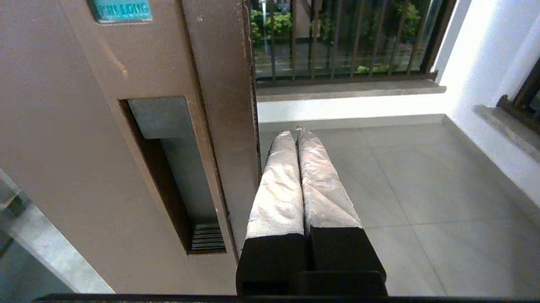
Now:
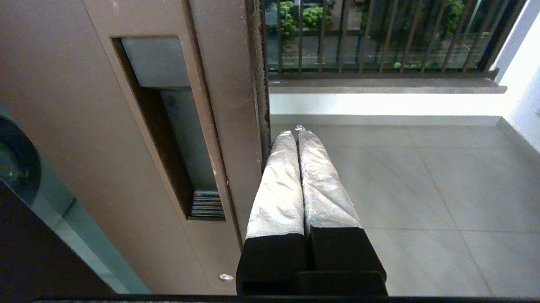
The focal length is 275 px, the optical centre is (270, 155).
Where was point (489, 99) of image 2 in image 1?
[432, 98]
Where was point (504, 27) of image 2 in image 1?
[438, 32]
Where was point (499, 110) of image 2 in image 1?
[442, 108]
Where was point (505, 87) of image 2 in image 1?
[445, 87]
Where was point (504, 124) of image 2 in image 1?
[447, 121]
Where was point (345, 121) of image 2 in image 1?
[303, 127]
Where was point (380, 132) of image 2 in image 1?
[336, 135]
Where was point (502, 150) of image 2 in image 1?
[447, 145]
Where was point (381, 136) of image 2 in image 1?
[337, 139]
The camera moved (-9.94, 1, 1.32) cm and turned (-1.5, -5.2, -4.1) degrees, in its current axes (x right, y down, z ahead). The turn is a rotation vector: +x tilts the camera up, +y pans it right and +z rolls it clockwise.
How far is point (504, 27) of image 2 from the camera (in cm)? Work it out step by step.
Match in image 1: (438, 32)
Lens distortion: small
Corrected for the turn = (438, 32) rotated by (1.5, 5.2, 4.1) degrees = (486, 29)
Shift in x = 486 - 504 = -18 px
Pixels from centre = 486 - 270 = 216 px
Depth = (focal length * move right - pixels from centre * move ahead) / shift = (275 * (-9.94) - 216 * 1.32) / (-18) = (-2733.5 - 285.12) / (-18) = -3018.62 / (-18) = 167.7 cm
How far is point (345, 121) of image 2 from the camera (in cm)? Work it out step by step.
Match in image 1: (303, 127)
Lens distortion: small
Corrected for the turn = (303, 127) rotated by (1.5, 5.2, 4.1) degrees = (331, 123)
Shift in x = 331 - 345 = -14 px
Pixels from centre = 331 - 270 = 61 px
Depth = (focal length * move right - pixels from centre * move ahead) / shift = (275 * (-9.94) - 61 * 1.32) / (-14) = (-2733.5 - 80.52) / (-14) = -2814.02 / (-14) = 201.0 cm
